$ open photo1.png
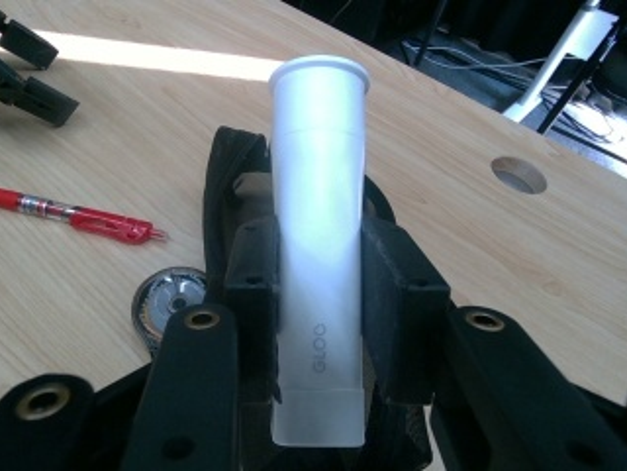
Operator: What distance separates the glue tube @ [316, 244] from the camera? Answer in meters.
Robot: About 0.100 m from the camera.
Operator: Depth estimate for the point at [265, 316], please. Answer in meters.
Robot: Around 0.077 m.
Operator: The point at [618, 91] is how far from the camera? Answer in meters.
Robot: It's 1.076 m away.
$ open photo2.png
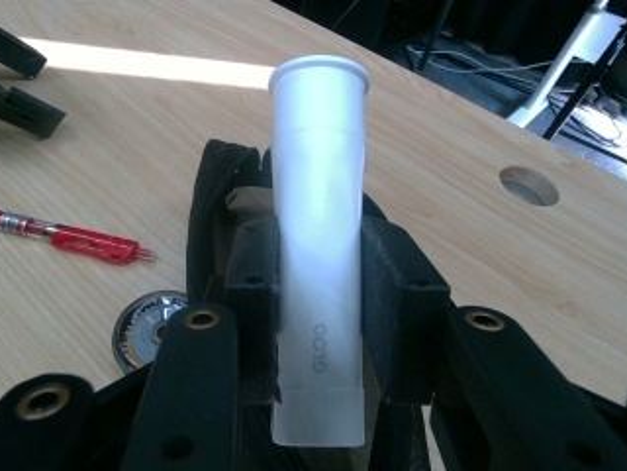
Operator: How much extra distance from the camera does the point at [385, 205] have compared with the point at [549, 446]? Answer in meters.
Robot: Just about 0.272 m.
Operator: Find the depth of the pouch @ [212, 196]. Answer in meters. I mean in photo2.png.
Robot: 0.191 m.
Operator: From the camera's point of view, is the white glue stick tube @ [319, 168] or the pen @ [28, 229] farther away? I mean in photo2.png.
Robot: The pen lies farther out.
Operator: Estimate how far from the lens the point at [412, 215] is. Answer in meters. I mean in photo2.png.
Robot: The depth is 0.321 m.
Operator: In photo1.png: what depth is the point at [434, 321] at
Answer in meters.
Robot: It's about 0.078 m away.
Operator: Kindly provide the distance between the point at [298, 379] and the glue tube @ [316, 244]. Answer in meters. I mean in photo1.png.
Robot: ~0.031 m
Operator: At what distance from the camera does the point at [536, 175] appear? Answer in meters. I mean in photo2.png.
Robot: The point at [536, 175] sits about 0.391 m away.
